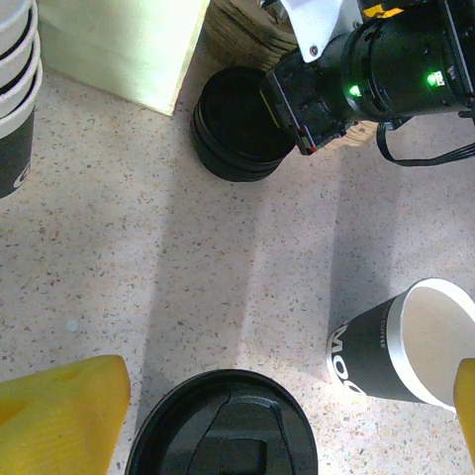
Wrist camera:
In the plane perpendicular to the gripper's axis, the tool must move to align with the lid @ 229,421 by 1.0 in to the left and 2.8 in down.
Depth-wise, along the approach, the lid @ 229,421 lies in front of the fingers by 1.7 in.
